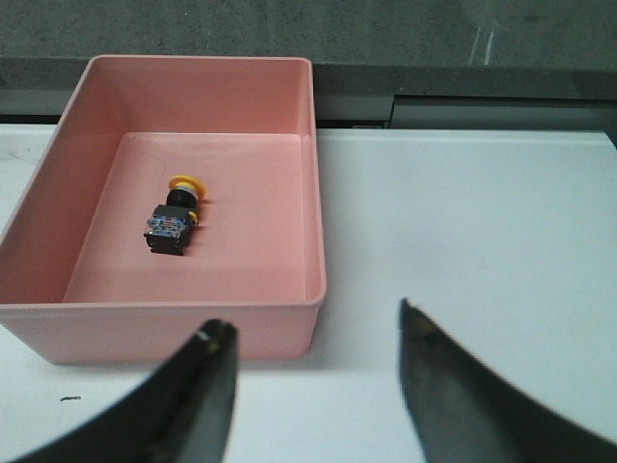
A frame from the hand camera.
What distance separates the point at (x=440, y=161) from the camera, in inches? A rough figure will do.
23
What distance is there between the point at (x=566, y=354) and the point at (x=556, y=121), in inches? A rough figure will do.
13
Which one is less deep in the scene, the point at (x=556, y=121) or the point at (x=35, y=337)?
point at (x=35, y=337)
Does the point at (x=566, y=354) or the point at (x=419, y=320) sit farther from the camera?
point at (x=566, y=354)
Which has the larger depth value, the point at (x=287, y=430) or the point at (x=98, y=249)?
point at (x=98, y=249)
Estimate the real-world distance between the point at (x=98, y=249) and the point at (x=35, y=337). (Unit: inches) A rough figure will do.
5
